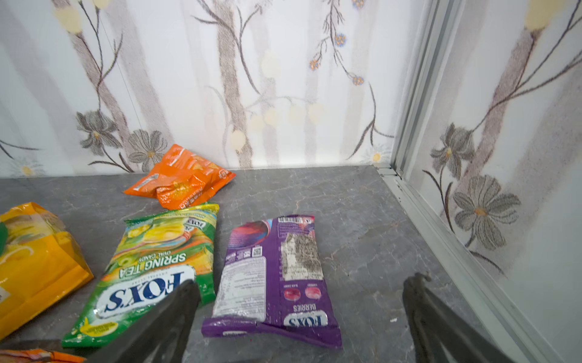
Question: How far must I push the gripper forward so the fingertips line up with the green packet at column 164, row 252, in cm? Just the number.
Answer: 12.5

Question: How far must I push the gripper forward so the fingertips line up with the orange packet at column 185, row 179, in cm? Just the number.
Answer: 26.4

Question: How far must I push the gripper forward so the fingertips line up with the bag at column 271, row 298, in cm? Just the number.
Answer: 7.7

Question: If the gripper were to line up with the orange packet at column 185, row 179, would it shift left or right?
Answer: left

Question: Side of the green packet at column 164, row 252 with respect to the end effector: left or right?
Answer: left

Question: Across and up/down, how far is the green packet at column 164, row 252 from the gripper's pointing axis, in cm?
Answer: left by 16.5, down by 10.6

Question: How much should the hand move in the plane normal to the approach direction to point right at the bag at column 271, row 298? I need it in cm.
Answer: left by 2.7, down by 11.5

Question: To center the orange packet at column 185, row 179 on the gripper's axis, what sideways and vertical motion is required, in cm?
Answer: left by 20.3, down by 8.2

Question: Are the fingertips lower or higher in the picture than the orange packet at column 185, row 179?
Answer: lower

